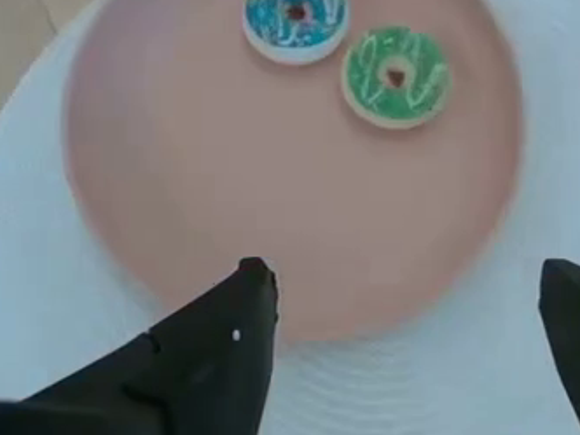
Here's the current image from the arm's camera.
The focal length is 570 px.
Question: Pushing the mini green donut at (x=395, y=74) from its left side in the image, would it travel toward the middle or the edge of the photo?
A) the middle
B) the edge
Answer: B

Question: Is the mini green donut at (x=395, y=74)'s center x pixel coordinate greater than the mini blue donut at (x=297, y=13)'s?
A) no
B) yes
Answer: B

